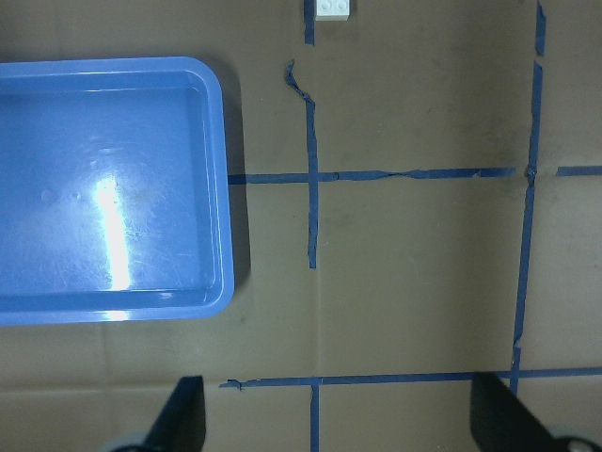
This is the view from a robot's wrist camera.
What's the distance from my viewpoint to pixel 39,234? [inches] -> Approximately 18.7 inches.
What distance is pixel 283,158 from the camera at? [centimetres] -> Roughly 46.4 centimetres from the viewpoint.
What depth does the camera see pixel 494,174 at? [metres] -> 0.472 metres or so.
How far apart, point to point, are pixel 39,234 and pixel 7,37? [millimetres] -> That's roughly 204 millimetres.
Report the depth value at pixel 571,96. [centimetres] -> I'd say 45.8 centimetres.
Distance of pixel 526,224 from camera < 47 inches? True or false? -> true
